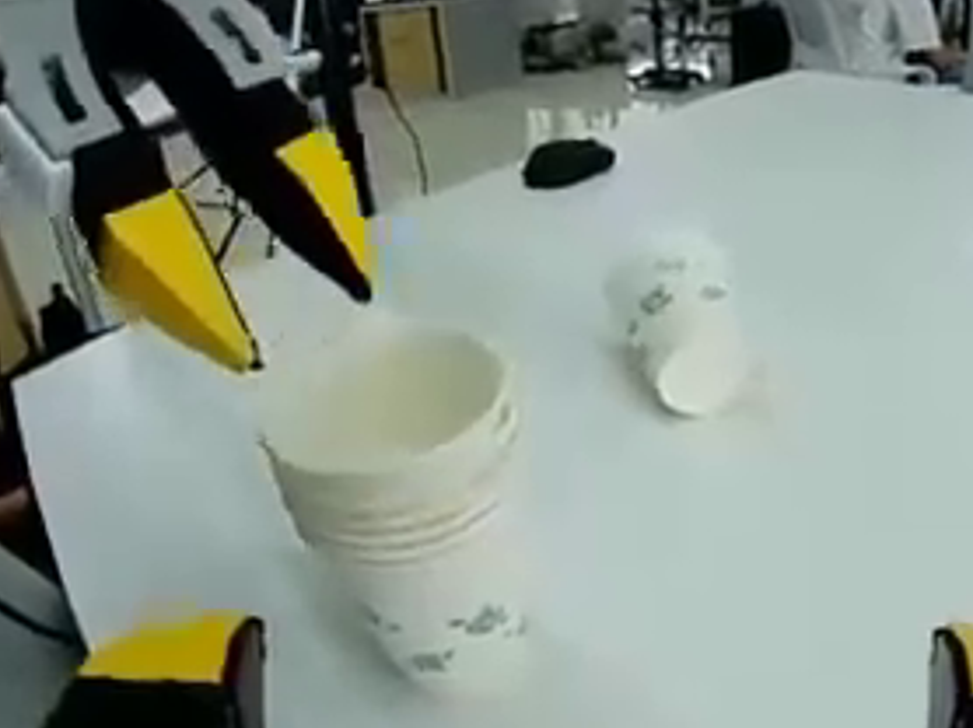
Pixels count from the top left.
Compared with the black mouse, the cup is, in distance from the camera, closer.
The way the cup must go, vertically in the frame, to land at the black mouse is up.
